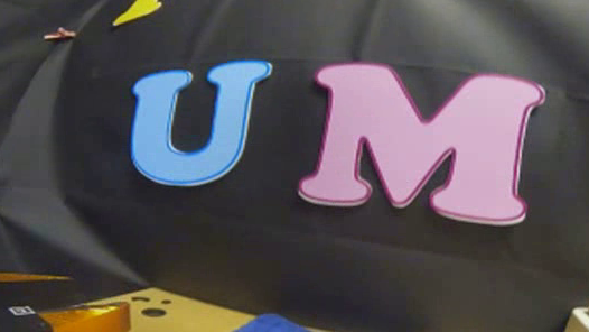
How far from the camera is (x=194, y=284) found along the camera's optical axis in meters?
0.792

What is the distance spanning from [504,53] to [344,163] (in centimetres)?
39.0

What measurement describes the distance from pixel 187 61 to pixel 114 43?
0.783 feet

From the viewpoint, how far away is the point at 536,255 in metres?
0.543

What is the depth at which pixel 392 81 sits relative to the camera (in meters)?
0.659

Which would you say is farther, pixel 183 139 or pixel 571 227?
pixel 183 139

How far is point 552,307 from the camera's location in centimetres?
52.0

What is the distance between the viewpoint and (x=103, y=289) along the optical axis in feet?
2.578

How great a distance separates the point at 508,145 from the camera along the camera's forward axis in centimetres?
57.6

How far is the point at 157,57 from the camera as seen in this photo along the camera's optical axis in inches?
33.93

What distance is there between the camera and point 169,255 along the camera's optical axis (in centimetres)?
80.7

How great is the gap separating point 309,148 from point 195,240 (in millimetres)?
341

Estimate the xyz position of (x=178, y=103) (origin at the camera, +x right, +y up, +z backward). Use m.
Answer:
(-0.273, 0.180, -0.843)

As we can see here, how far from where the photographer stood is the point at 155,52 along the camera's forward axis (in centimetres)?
86.3

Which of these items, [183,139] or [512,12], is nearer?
[512,12]

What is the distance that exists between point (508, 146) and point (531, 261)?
0.244m

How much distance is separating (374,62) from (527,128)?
12.30 inches

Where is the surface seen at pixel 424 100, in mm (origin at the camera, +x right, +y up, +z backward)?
(227, 146, -639)

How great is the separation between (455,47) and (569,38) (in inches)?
9.32

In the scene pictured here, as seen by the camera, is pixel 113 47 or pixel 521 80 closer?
pixel 521 80

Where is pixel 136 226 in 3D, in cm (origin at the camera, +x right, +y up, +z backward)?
(-38.0, -13.4, -81.6)
